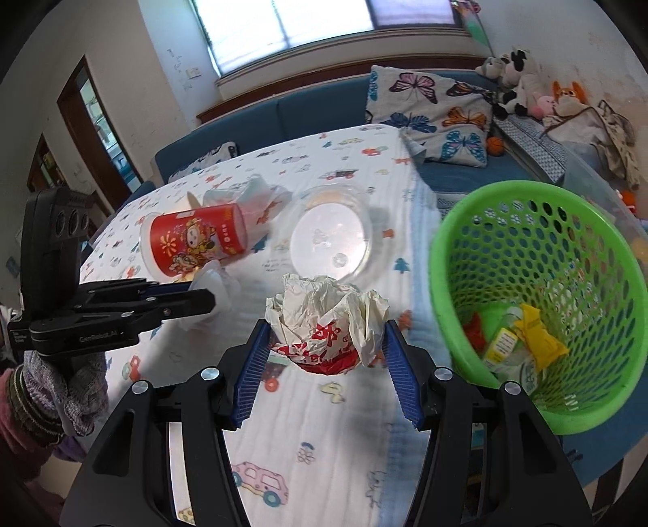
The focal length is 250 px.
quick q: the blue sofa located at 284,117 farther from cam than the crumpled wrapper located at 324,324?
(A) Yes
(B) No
A
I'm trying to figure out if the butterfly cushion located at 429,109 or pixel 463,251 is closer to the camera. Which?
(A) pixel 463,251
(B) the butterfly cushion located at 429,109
A
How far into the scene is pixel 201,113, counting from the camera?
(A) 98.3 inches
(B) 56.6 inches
B
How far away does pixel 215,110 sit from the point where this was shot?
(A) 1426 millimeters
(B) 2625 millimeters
A
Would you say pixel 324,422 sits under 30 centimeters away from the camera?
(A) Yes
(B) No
A
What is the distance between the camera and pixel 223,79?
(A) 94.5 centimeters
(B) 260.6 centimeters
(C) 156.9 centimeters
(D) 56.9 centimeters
C
